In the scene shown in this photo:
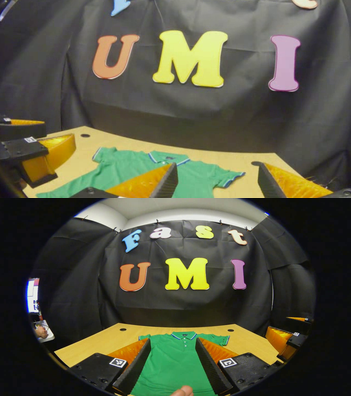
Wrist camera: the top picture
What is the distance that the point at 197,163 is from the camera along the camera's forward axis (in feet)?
2.05

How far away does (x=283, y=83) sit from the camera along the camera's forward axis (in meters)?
0.61

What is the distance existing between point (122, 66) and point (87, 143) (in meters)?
0.50

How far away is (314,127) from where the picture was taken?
57.3cm

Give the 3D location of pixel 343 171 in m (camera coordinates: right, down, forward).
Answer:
(0.815, 0.460, 0.429)

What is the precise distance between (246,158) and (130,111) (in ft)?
2.10

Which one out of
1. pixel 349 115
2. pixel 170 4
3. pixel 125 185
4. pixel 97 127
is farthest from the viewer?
pixel 97 127

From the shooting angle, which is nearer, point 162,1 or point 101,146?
point 101,146

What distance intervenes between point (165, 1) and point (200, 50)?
0.46 meters

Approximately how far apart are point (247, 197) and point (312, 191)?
419 millimetres

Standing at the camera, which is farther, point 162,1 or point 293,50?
point 162,1

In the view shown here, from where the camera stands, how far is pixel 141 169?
0.54 meters

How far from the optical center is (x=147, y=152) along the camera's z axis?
725 millimetres

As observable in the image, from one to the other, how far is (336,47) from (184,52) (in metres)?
0.82

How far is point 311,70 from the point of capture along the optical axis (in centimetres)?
57.8

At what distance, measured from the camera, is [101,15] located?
985mm

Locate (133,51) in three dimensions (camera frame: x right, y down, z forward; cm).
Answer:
(-25.5, -29.8, 88.4)

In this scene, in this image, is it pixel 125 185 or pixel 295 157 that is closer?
pixel 125 185

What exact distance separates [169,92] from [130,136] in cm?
36.3

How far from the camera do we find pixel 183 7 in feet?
2.71

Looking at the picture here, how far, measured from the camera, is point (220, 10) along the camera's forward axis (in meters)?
0.76

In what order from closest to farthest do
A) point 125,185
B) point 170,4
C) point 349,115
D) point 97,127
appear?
1. point 125,185
2. point 349,115
3. point 170,4
4. point 97,127

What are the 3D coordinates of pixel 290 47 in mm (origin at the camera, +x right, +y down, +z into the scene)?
(522, -279, 594)
